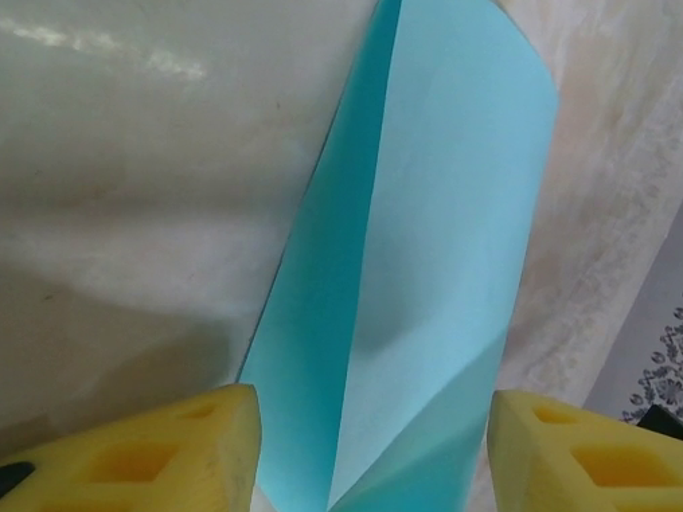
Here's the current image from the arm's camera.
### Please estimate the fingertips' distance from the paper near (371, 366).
It's 26 mm.

